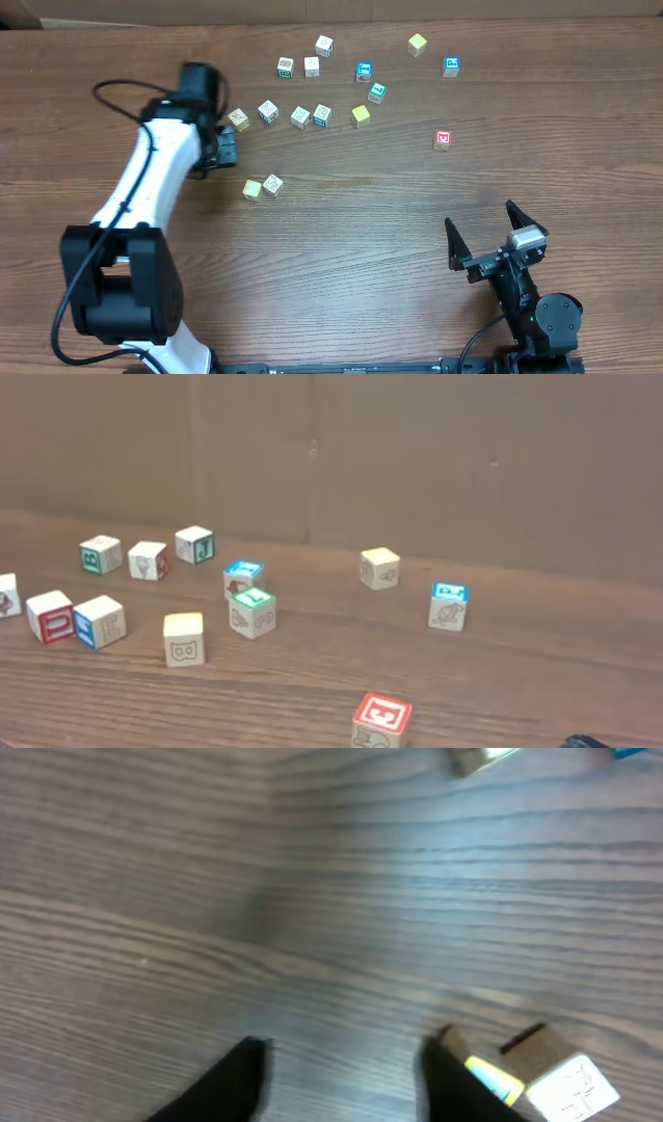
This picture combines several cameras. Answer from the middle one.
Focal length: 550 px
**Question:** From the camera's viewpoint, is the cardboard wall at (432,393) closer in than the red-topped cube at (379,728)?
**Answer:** no

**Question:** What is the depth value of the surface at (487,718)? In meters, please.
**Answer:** 0.388 meters

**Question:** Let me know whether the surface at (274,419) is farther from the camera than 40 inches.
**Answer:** no

